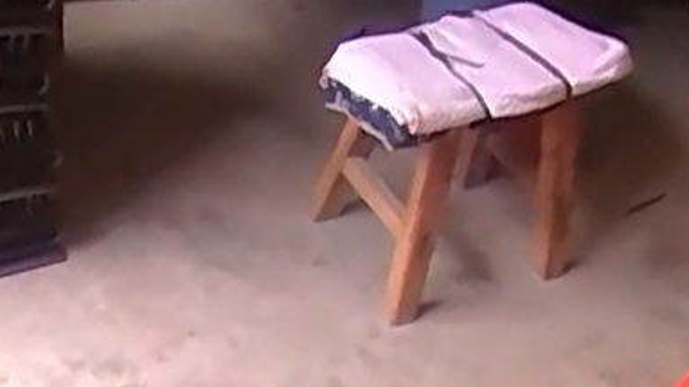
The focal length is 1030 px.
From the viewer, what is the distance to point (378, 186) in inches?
59.85

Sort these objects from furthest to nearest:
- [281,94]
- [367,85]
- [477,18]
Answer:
[281,94] > [477,18] > [367,85]

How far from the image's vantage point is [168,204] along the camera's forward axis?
1640 mm

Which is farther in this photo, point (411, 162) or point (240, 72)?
point (240, 72)

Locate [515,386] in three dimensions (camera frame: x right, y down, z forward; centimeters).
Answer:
(22.8, 25.7, 138.9)

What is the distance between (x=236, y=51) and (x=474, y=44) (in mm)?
848

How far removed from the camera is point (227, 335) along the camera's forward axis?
1.446 metres

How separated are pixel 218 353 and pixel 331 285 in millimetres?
208

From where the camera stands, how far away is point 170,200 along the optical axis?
64.68 inches

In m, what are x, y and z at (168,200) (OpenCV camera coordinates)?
(-0.282, 0.012, 1.646)

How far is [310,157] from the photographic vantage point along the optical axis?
5.431 feet

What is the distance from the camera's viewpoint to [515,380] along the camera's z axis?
1.390 metres

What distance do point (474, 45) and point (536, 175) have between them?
0.265m

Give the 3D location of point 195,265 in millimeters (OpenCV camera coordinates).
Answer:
(-220, 106, 1519)

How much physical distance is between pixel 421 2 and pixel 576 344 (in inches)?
30.43

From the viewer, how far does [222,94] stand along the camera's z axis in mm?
1985

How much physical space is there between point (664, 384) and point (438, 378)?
315 mm

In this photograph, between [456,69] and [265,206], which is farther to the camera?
[265,206]

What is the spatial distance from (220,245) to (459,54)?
0.466 metres

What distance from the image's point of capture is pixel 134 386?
4.336 feet

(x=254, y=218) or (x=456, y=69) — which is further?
(x=254, y=218)

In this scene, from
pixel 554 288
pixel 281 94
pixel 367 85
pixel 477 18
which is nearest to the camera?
pixel 367 85

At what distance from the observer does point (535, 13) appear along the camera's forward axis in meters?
1.458
